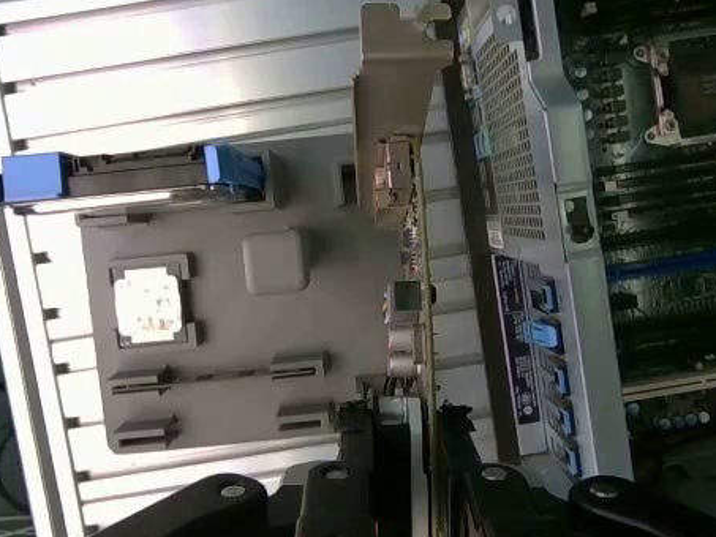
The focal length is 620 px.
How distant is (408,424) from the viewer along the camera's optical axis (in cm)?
14.1

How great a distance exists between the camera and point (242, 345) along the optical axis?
43.9cm

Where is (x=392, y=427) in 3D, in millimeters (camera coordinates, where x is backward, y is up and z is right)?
(-141, -36, 8)

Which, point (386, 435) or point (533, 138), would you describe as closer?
point (386, 435)

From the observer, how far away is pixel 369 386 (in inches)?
17.05

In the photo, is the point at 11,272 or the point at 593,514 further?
the point at 11,272

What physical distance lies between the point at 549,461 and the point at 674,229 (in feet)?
0.583

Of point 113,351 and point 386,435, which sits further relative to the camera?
point 113,351

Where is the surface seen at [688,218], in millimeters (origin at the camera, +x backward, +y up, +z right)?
(-416, 34, 225)

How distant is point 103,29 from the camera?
427mm

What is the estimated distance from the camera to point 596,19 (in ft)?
1.318

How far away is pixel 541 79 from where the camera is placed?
27.7 cm

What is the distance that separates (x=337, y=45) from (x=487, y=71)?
123 millimetres

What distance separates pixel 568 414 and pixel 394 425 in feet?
0.608

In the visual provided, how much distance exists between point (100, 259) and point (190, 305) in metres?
0.070

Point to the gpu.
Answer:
[405, 288]

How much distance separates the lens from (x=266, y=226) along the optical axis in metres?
0.432

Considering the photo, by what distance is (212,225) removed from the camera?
1.416 feet
